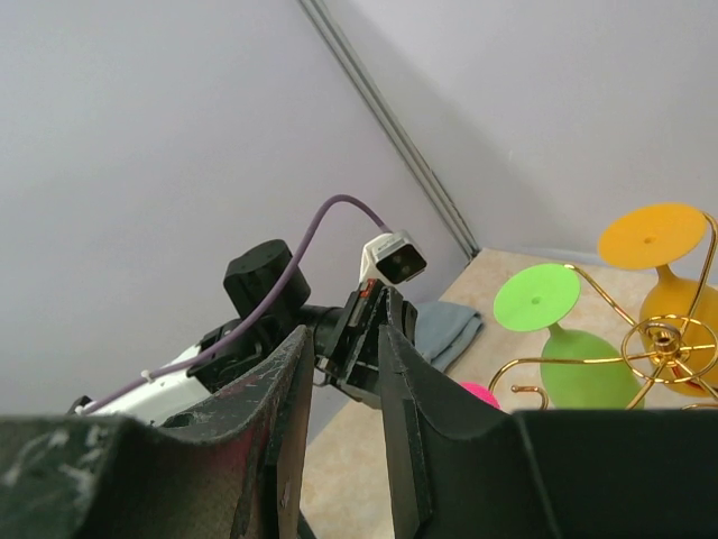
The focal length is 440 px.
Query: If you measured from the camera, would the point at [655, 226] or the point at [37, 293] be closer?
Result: the point at [655, 226]
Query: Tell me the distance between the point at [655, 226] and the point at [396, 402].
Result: approximately 356 mm
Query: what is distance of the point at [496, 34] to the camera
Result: approximately 636 mm
